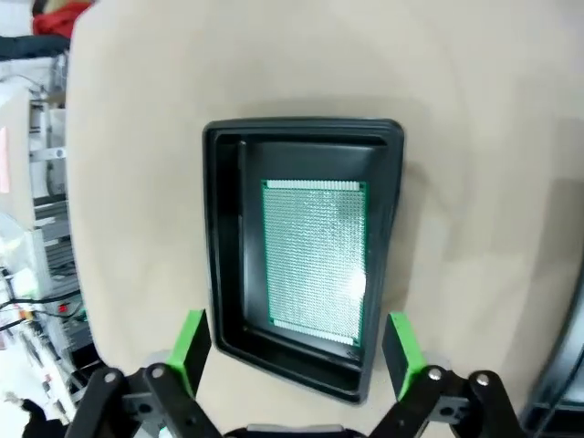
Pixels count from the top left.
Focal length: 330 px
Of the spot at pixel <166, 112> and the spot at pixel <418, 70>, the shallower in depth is the spot at pixel <418, 70>.
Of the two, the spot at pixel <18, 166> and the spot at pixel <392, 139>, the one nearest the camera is the spot at pixel <392, 139>.
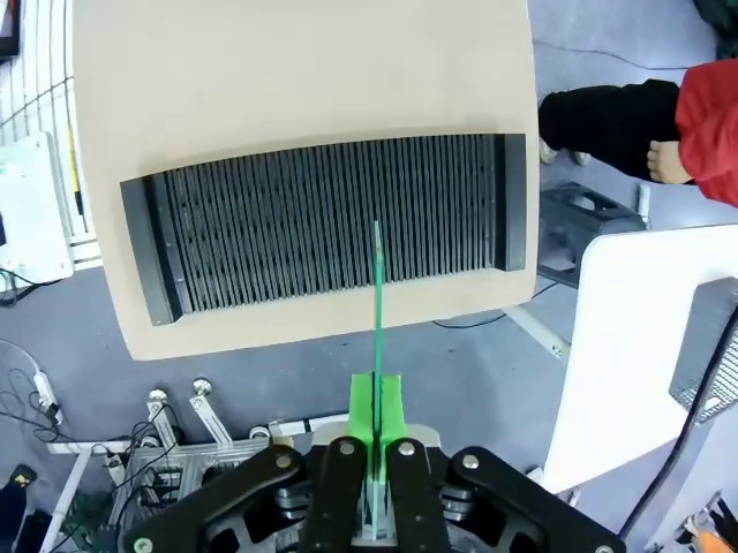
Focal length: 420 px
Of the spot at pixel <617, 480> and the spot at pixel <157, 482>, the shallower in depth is the spot at pixel <157, 482>.
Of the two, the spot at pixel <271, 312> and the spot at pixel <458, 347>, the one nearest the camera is the spot at pixel <271, 312>.
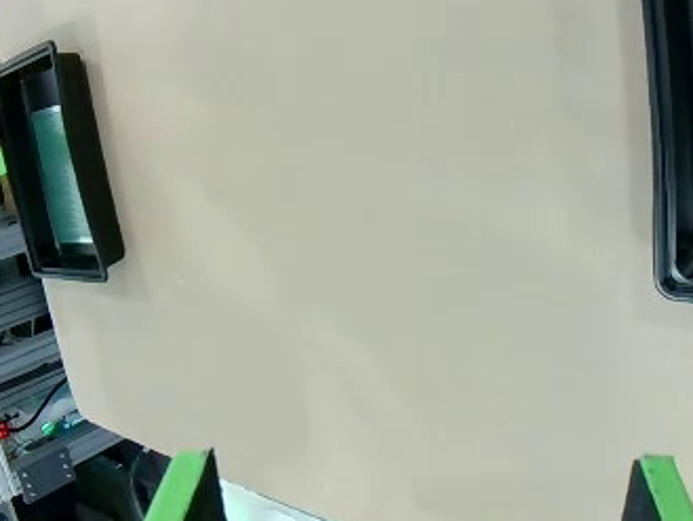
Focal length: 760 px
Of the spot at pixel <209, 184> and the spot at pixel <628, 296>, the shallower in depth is the spot at pixel <628, 296>.
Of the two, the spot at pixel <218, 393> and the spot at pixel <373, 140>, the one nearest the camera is the spot at pixel <373, 140>.
